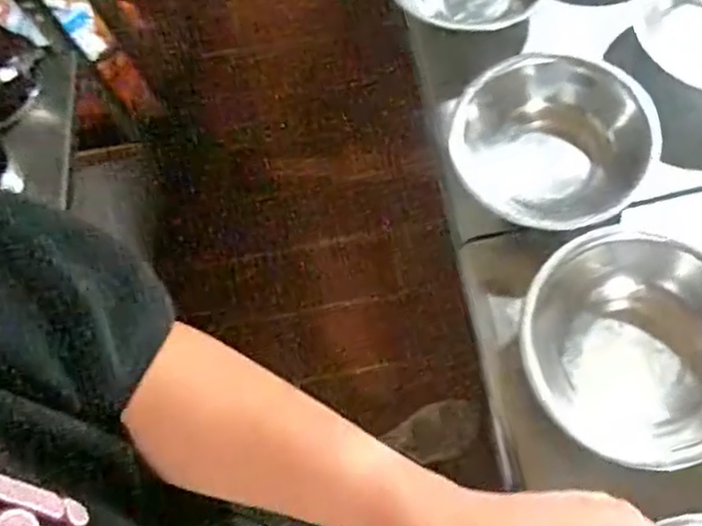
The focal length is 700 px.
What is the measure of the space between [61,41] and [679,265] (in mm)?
1171

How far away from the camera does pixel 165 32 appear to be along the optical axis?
159.1cm

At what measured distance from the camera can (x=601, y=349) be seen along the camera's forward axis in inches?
23.04

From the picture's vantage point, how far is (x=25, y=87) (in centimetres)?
121.8

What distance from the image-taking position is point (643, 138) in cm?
58.9

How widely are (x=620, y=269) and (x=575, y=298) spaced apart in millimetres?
47

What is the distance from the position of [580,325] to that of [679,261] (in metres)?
0.102

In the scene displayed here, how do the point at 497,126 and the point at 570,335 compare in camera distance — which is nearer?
the point at 570,335

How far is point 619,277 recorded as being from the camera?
22.99 inches

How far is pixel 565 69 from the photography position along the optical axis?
64.7 cm

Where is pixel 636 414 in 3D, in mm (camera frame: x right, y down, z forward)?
(237, 125, 554)

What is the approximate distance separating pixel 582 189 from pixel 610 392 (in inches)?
8.17

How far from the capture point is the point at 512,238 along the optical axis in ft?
2.172

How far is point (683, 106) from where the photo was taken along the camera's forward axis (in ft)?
2.242

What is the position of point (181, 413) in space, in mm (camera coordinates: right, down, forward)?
(-83, 75, 386)

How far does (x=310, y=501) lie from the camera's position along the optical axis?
1.226 ft

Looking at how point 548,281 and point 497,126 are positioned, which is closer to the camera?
point 548,281

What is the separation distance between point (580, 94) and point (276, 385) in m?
0.437

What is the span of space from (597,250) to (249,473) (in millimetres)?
349

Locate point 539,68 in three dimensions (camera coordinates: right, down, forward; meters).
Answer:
(0.188, -0.194, 0.659)
